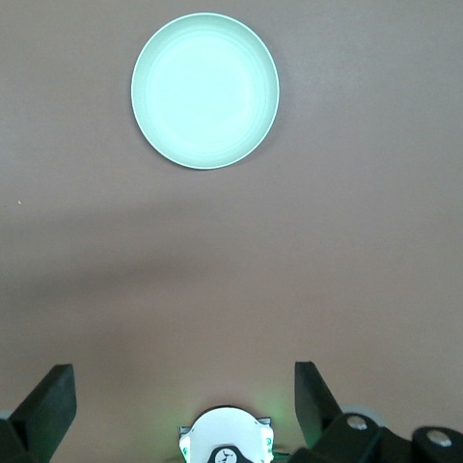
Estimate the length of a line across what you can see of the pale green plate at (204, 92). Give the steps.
Physical span ≈ 22.3 cm
Edge pixels: (131, 91), (278, 91)
Span in the image = 278 - 131 = 147 px
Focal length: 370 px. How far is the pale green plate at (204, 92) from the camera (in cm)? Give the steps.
Distance from the camera = focal length · physical span / span in the image = 370 · 22.3 / 147 = 56.1 cm
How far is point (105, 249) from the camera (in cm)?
64.6
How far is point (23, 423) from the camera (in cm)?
11.2
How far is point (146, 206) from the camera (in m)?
0.629
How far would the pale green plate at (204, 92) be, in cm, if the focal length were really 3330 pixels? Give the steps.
Distance from the camera = focal length · physical span / span in the image = 3330 · 22.3 / 147 = 505.2 cm
